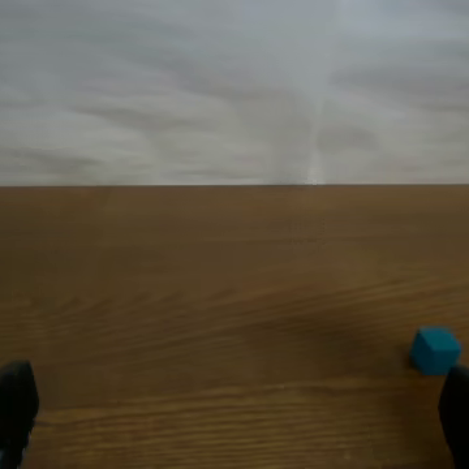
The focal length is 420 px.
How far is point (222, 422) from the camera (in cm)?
29.0
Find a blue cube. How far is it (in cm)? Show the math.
Location: (433, 349)
Endpoints: (435, 327), (435, 374)
Apparent span = 374 - 327 = 47 px
Real span ≈ 3.7 cm
Distance from the camera = focal length × real span / apparent span = 420 × 3.7 / 47 = 33.1 cm
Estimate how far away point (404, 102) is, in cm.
63.8
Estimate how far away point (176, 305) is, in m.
0.395
